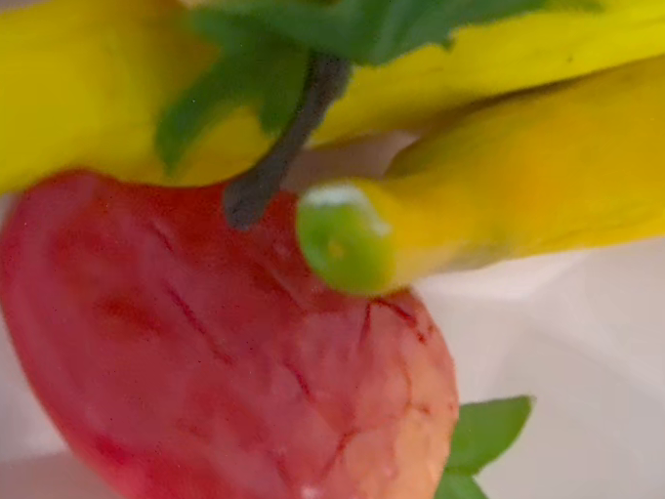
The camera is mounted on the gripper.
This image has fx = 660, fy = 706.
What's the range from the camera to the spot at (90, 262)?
approx. 8 cm
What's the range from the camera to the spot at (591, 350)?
approx. 15 cm
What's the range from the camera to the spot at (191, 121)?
approx. 6 cm
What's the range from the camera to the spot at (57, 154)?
approx. 6 cm
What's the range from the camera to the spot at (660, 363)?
approx. 15 cm
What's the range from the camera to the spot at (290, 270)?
approx. 8 cm
